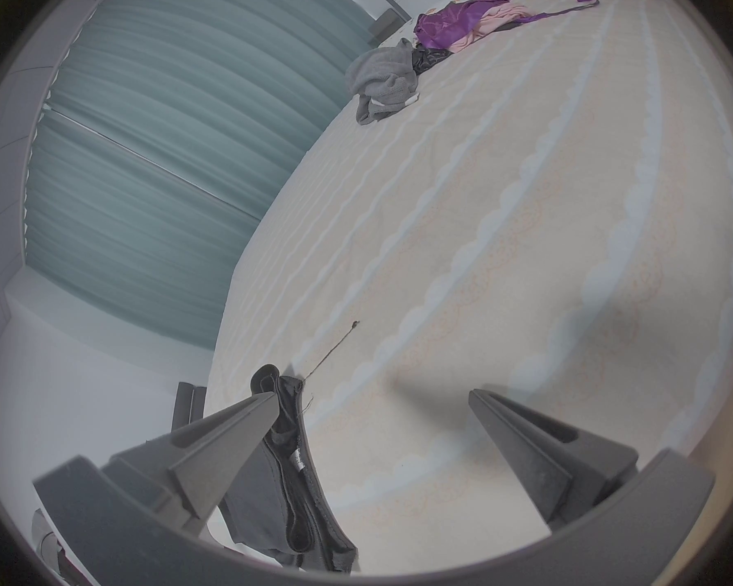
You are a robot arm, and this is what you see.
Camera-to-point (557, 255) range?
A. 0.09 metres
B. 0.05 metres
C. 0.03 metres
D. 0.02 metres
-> A.
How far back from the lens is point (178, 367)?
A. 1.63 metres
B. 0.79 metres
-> A.
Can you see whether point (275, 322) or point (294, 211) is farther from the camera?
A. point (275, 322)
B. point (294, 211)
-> B.
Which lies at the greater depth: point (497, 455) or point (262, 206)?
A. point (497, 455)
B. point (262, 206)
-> B.
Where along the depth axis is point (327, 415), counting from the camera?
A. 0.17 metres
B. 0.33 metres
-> A.
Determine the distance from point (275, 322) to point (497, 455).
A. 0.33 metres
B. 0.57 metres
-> A.
